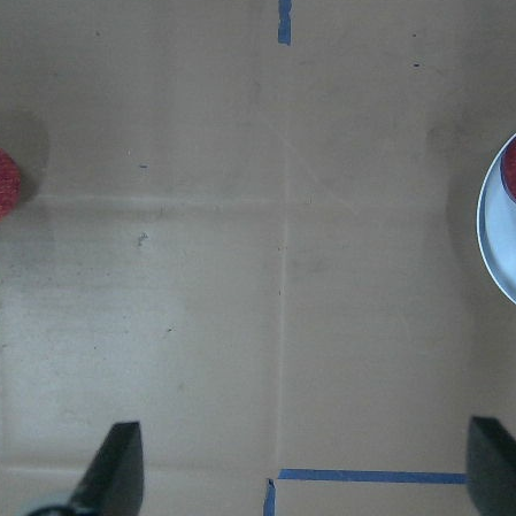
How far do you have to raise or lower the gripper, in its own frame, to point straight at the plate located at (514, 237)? The up/down move of the end effector in its own frame that lines it up with the plate located at (514, 237) is 0.034 metres up.
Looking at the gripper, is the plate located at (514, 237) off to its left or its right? The side of the gripper that the plate located at (514, 237) is on is the right.
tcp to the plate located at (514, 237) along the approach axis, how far Measured along the approach axis, the fingertips are short of the plate located at (514, 237) by 0.286 metres.
